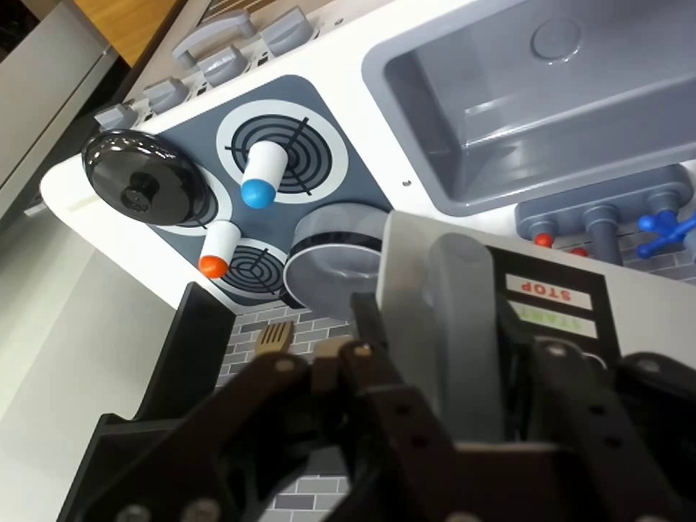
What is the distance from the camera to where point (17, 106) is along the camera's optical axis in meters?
0.931

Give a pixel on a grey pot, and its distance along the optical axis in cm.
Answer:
(335, 268), 58.6 cm

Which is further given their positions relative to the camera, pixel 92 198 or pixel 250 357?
pixel 250 357

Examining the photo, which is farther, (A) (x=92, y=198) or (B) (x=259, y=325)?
(B) (x=259, y=325)

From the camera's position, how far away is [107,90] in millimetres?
1148

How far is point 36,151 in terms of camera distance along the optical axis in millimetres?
943

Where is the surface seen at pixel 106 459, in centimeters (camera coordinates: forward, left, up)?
(49.9, 22.9, -18.8)

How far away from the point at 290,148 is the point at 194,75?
145mm

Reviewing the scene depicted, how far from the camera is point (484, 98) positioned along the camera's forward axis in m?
0.488

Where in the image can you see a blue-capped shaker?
(265, 170)

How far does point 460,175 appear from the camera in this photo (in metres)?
0.504

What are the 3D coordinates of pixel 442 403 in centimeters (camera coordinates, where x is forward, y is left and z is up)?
(14.5, -2.6, -3.9)

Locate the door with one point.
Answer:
(668, 319)

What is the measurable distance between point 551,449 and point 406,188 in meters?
0.405

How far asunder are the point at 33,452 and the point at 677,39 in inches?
34.40

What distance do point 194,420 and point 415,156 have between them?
15.36 inches

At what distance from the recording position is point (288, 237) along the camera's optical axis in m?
0.566

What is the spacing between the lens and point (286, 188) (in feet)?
1.668

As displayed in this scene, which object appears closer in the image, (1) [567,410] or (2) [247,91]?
(1) [567,410]

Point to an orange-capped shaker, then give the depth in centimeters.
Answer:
(220, 246), 54.1 centimeters

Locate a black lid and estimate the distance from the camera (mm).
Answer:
(135, 180), 500 mm

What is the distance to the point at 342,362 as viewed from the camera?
12.3 cm

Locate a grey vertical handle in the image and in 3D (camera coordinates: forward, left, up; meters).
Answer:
(464,326), at (0.154, -0.033, -0.019)
